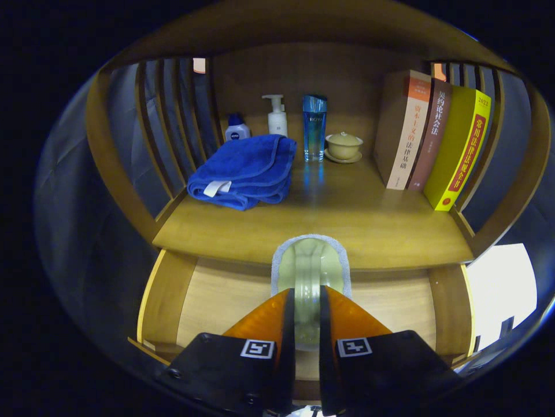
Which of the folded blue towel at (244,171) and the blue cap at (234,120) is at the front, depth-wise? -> folded blue towel
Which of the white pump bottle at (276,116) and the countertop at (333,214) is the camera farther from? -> white pump bottle
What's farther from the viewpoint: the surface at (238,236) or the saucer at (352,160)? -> saucer at (352,160)
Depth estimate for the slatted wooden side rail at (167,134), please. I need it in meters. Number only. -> 0.286
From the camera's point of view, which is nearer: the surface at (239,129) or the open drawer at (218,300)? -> open drawer at (218,300)
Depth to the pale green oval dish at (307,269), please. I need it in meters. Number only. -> 0.144
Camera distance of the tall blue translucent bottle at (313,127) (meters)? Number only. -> 0.376
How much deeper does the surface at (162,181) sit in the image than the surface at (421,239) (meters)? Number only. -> 0.086
